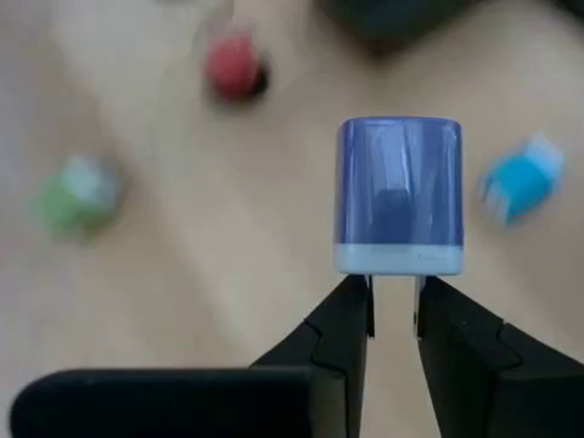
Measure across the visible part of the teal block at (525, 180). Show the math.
Actual size ≈ 3.0 cm
Opposite edges: (506, 157), (542, 201)
Size in pixels = sqrt((542 - 506)^2 + (201 - 157)^2) = 57 px
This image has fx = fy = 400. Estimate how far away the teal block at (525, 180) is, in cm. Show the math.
Distance = focal length * actual size / size in pixels = 400 * 3.0 / 57 = 21.1 cm
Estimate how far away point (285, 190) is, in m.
0.239
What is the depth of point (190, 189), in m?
0.242
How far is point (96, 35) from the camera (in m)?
0.286
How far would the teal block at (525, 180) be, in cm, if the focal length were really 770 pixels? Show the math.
Distance = focal length * actual size / size in pixels = 770 * 3.0 / 57 = 40.5 cm
